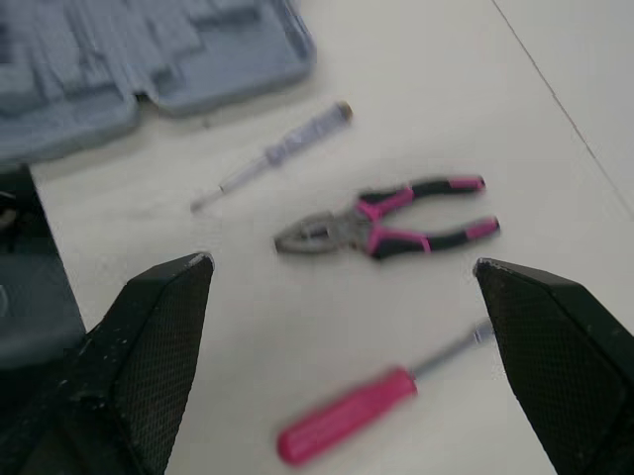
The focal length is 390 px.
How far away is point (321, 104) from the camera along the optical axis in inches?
11.06

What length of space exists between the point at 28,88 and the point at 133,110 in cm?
6.4

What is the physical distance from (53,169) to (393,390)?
248 millimetres

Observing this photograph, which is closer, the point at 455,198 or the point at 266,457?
the point at 266,457

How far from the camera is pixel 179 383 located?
0.078 meters

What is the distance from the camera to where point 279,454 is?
0.217 m

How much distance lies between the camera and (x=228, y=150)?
261mm

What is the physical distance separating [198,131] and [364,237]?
133 mm

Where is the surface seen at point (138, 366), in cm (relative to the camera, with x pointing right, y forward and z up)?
(-2.8, 6.1, -2.0)

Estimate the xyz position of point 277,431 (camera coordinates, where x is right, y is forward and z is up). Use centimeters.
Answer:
(-2.2, 22.1, -11.0)

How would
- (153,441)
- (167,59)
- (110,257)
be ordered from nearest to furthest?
(153,441) < (110,257) < (167,59)

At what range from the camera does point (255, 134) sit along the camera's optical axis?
0.878ft

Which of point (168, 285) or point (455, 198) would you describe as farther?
point (455, 198)

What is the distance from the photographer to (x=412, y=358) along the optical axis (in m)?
0.243

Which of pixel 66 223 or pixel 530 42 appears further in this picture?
pixel 530 42

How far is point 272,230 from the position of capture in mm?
252

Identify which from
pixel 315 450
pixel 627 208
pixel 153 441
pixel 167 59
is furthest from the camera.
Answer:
pixel 627 208

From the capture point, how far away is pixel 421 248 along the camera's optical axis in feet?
0.814

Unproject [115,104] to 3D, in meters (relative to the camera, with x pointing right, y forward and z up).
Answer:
(-0.132, 0.252, 0.090)

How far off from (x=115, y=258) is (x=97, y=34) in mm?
147

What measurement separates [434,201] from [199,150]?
165 millimetres

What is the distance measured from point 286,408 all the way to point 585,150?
11.90 inches

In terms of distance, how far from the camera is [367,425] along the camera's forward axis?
0.706 feet
